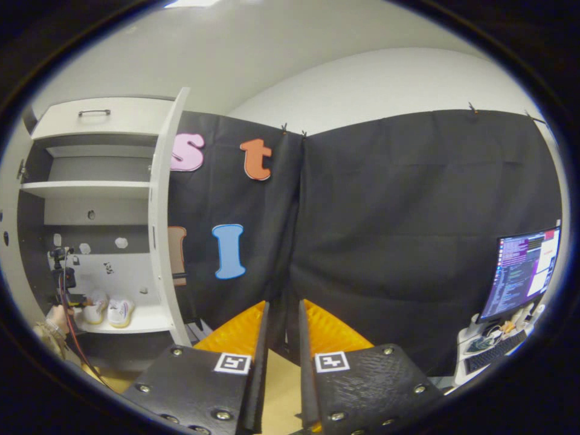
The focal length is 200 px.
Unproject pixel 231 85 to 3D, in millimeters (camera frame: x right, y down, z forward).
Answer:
(-769, -2038, 1964)

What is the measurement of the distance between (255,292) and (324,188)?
2.561 feet

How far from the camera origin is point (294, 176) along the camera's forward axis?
118.3 cm

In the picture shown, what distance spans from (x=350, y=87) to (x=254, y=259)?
177.5cm

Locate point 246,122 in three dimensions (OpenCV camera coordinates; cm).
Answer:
(-27.5, -69.3, 108.3)

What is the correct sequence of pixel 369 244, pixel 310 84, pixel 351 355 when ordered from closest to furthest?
pixel 351 355, pixel 369 244, pixel 310 84

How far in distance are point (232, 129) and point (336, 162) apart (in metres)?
0.662

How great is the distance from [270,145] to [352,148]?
1.656 feet

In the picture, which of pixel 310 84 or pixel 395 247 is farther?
pixel 310 84

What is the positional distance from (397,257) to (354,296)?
310mm

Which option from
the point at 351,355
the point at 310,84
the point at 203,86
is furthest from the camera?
the point at 203,86

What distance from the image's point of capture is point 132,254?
0.549 m

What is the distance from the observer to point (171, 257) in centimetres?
74.9

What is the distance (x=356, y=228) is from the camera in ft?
3.106

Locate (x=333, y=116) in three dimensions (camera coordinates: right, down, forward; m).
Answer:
(0.368, -0.949, 1.385)

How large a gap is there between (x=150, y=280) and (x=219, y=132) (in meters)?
0.918

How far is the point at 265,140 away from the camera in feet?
3.716

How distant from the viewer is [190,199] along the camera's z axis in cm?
83.3

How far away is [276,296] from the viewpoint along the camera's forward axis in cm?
109.5

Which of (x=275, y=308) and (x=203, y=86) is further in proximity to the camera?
(x=203, y=86)

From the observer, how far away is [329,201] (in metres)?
1.074

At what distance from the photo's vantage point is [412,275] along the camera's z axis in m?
0.728

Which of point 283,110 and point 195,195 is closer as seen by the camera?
point 195,195
